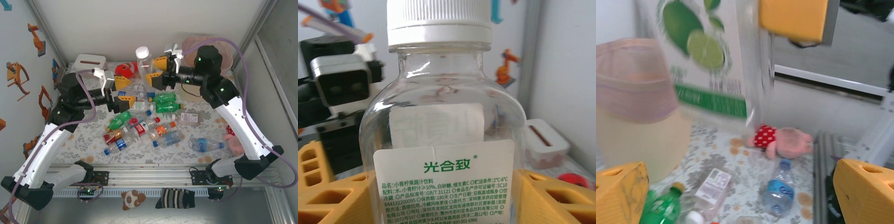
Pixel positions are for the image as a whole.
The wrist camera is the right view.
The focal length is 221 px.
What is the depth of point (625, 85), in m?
0.40
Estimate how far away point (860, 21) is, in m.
0.69
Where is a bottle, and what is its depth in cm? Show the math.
Location: (779, 190)
Endpoints: (768, 183), (793, 191)
Size in the image = √((793 - 768)² + (191 - 183)²) = 26 px
True size ≈ 6.4 cm
Depth = focal length × true size / size in the image = 221 × 6.4 / 26 = 54.4 cm
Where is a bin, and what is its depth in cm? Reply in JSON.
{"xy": [632, 106], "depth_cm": 42.5}
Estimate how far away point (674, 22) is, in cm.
10.7
